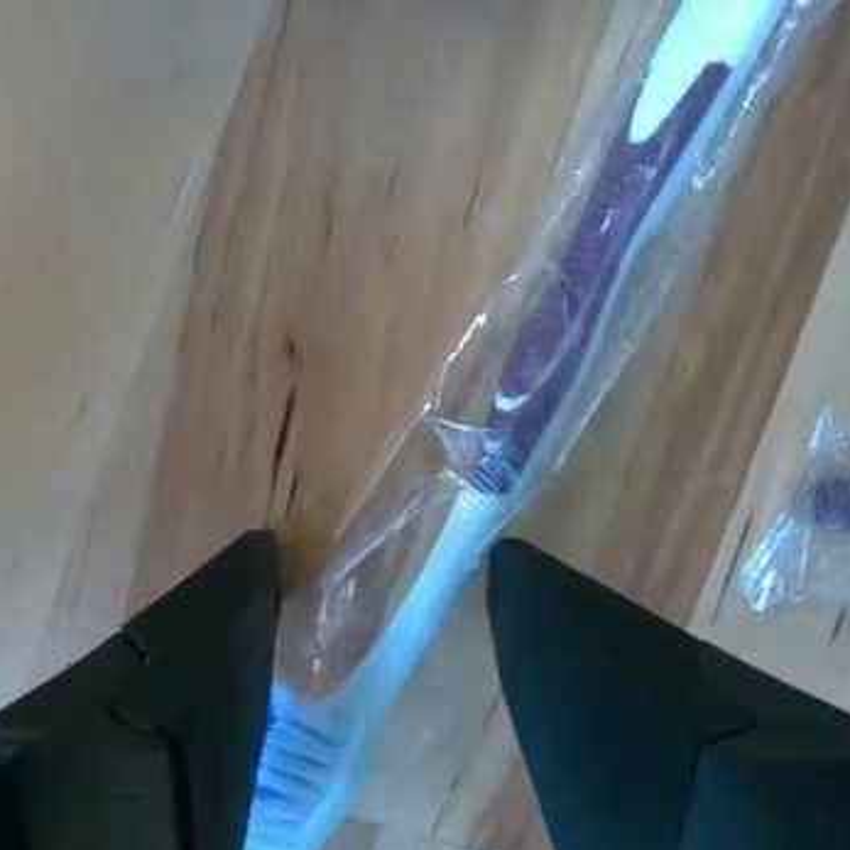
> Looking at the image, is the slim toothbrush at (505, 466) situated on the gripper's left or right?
Right
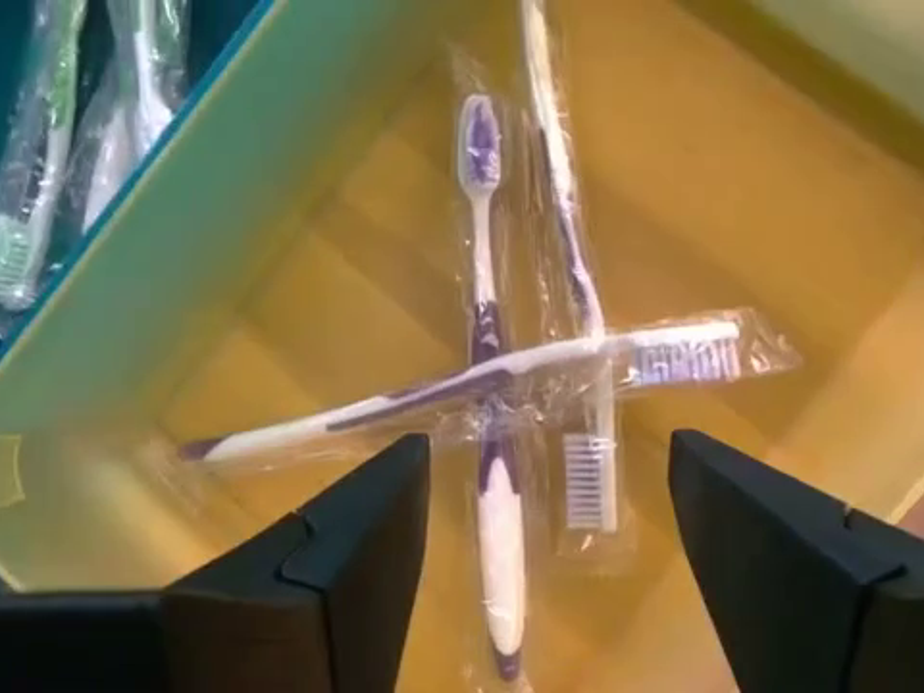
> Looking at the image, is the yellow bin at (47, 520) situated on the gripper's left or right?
Left
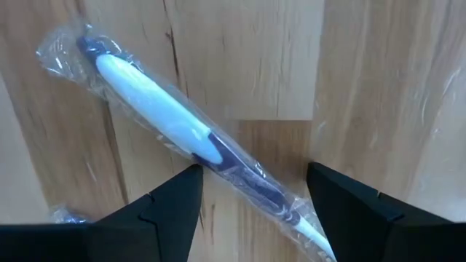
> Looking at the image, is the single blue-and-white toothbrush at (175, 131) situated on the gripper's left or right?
Left
